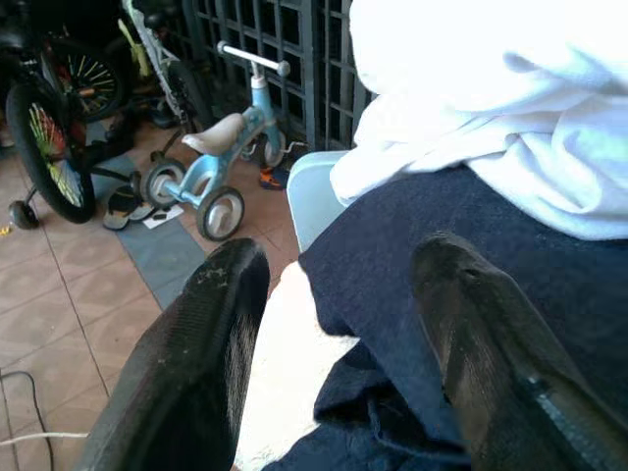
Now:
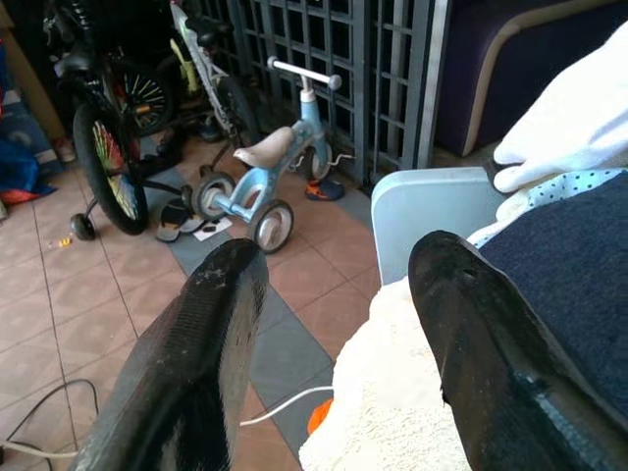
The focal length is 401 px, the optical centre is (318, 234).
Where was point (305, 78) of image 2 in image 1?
[255, 63]
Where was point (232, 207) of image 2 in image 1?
[181, 194]
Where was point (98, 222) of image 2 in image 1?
[41, 210]
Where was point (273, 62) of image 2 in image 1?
[223, 47]
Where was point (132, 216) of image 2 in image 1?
[77, 203]
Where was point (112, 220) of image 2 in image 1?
[53, 207]
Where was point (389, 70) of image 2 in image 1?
[339, 58]
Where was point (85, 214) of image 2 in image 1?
[25, 201]
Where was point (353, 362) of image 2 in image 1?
hidden
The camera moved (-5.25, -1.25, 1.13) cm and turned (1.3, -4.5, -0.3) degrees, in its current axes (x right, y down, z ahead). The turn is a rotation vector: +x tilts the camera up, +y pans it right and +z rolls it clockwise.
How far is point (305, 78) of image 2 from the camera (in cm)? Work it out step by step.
Same point in image 1: (255, 63)
Lens distortion: small
With the camera's turn undone = (255, 63) rotated by (-1.3, 4.5, 0.3) degrees = (288, 75)
Shift in x = 288 - 305 = -17 px
Pixels from centre = 288 - 318 = -30 px
Depth = (focal length · move right - pixels from centre · move ahead) / shift = (401 · (-5.25) - (-30) · 1.13) / (-17) = (-2105.25 - (-33.9)) / (-17) = -2071.35 / (-17) = 121.8 cm
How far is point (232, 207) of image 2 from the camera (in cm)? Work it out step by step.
Same point in image 1: (181, 194)
Lens distortion: small
With the camera's turn undone = (181, 194) rotated by (-1.3, 4.5, 0.3) degrees = (216, 203)
Shift in x = 216 - 232 = -16 px
Pixels from centre = 216 - 318 = -102 px
Depth = (focal length · move right - pixels from centre · move ahead) / shift = (401 · (-5.25) - (-102) · 1.13) / (-16) = (-2105.25 - (-115.26)) / (-16) = -1989.99 / (-16) = 124.4 cm
